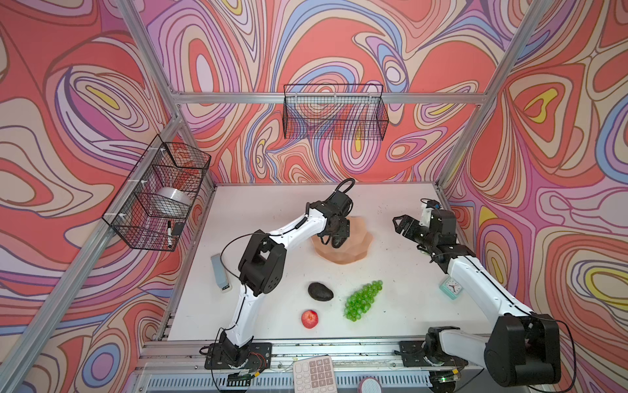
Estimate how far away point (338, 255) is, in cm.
96.2
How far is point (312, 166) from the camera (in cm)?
120.8
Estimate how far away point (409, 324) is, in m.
0.830
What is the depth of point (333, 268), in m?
0.939
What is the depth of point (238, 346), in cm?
62.9
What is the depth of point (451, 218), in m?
0.640
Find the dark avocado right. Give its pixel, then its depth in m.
(319, 291), 0.832 m
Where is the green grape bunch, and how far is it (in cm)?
(357, 305), 81.3 cm
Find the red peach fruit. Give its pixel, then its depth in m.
(309, 318), 0.782 m
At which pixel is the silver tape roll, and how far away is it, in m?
(172, 193), 0.756 m
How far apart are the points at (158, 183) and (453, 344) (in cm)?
99.8
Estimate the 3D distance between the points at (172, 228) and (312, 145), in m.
0.666
